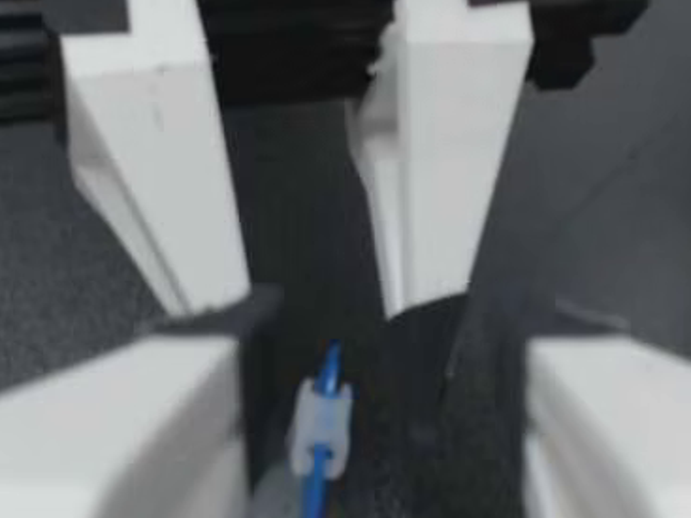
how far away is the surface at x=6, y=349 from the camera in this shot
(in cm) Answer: 36.3 centimetres
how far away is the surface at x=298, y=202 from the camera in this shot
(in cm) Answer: 39.7 centimetres
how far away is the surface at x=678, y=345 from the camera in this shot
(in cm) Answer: 37.6 centimetres
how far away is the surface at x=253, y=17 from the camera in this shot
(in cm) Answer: 20.3 centimetres
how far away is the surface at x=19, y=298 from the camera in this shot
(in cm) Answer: 37.3 centimetres
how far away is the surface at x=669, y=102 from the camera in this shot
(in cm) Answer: 42.9 centimetres
